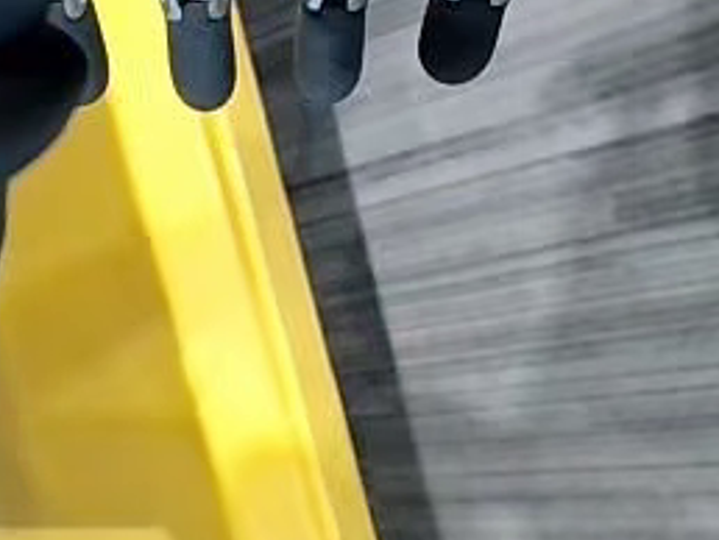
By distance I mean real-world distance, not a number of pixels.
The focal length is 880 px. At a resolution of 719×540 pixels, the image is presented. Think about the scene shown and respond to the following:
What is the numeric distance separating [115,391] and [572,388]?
327mm

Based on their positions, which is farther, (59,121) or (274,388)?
(274,388)

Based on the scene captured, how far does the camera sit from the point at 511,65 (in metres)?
0.611

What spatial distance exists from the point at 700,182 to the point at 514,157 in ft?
0.395

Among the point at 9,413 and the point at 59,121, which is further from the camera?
the point at 9,413

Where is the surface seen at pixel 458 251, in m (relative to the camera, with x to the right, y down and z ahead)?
(0.073, -0.014, 0.663)

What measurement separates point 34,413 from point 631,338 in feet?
1.458

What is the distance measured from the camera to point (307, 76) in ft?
0.621

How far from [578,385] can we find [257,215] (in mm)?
280

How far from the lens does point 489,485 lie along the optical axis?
2.297ft

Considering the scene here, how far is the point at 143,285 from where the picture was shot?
564 millimetres

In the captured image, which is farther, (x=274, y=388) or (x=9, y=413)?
(x=9, y=413)

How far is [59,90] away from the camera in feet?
0.203

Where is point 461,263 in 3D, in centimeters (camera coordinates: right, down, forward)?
(7.5, -0.6, 66.4)

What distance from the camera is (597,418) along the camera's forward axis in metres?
0.650

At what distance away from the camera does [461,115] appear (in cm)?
63.4

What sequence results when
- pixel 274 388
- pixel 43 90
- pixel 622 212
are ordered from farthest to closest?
pixel 622 212 > pixel 274 388 > pixel 43 90

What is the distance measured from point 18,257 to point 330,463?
0.277m

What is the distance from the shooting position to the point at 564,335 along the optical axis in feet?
2.117

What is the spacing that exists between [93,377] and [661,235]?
0.403m

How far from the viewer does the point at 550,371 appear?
2.152 ft

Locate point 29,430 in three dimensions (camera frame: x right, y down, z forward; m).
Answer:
(-0.261, 0.126, 0.678)

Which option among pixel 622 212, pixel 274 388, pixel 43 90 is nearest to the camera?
pixel 43 90
